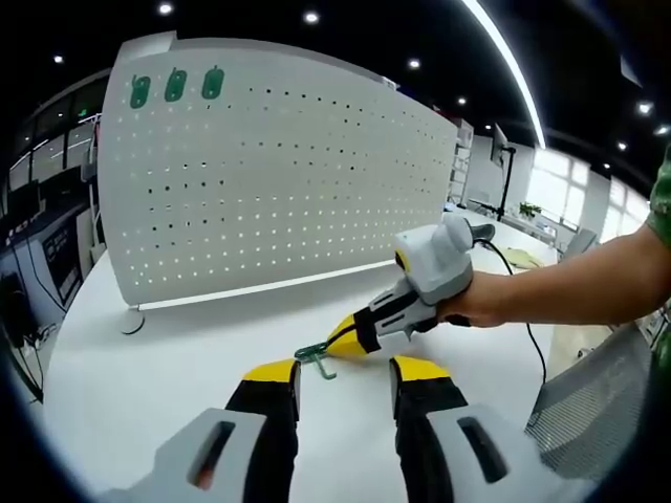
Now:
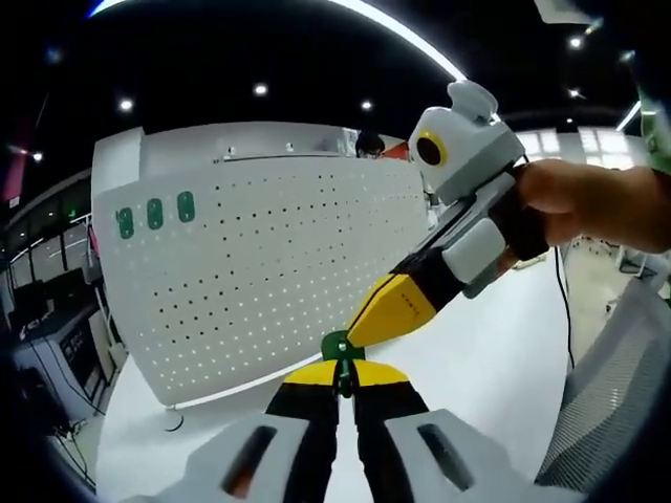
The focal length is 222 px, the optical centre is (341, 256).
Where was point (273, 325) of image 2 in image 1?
[267, 231]
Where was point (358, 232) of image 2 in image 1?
[383, 163]
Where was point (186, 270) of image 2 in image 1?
[191, 150]
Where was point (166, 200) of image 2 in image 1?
[192, 74]
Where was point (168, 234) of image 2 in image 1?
[183, 107]
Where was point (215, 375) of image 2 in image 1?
[189, 276]
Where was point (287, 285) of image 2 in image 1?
[295, 193]
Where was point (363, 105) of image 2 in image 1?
[410, 63]
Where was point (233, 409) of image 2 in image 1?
[200, 318]
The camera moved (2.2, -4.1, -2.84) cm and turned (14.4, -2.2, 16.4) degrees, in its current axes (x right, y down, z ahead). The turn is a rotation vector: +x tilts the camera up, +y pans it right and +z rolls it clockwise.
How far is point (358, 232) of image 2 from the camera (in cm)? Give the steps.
Match in image 1: (383, 163)
Lens distortion: too large to triangulate
Depth by eye ≈ 43.6 cm
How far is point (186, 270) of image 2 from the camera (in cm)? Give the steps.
Match in image 1: (191, 150)
Lens distortion: too large to triangulate
Depth by eye ≈ 26.1 cm
